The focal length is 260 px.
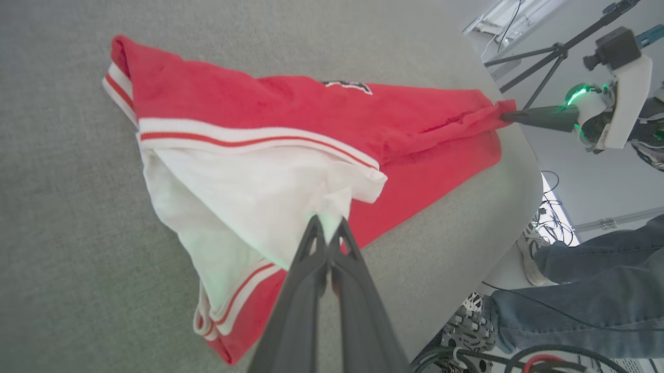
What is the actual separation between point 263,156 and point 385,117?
0.476ft

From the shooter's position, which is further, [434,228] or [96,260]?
[434,228]

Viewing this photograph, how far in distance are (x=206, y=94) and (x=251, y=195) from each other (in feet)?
0.22

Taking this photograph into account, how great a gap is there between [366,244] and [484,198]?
0.719ft

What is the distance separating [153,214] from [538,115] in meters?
0.45

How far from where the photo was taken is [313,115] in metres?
0.20

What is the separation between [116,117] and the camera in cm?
15.1

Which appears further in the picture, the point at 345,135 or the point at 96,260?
the point at 345,135

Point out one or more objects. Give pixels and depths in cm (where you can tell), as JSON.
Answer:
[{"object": "tripod", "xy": [554, 51]}, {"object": "shoe", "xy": [534, 248]}, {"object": "white sleeve", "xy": [249, 192], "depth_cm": 14.2}]

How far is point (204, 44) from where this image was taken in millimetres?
198

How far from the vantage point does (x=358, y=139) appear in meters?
0.21

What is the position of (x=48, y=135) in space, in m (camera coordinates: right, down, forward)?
(-0.158, -0.023, 0.133)

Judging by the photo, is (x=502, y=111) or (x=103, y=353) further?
(x=502, y=111)

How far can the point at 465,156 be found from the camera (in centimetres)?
33.3

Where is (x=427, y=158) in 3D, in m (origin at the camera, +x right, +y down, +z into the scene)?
(0.110, -0.022, 0.288)

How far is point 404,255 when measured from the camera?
0.24m

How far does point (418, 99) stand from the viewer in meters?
0.30

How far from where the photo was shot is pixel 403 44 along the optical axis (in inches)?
14.00
